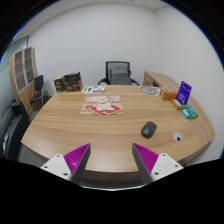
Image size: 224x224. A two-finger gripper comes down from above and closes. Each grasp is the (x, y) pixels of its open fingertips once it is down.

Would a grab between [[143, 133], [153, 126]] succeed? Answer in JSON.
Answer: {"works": false, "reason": "too_narrow"}

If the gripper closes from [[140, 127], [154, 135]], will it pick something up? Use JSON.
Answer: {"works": true}

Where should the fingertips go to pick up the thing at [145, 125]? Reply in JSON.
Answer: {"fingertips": [[142, 125], [155, 134]]}

